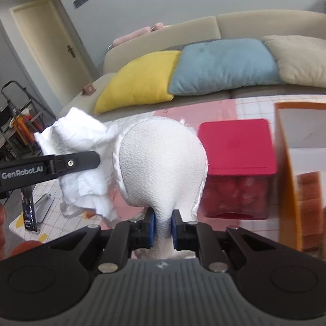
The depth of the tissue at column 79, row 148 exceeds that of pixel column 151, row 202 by 39 mm.
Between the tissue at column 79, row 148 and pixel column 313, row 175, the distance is 253 mm.
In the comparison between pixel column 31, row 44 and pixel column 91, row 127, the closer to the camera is pixel column 91, row 127.
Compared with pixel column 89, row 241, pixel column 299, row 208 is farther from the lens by 82 mm.
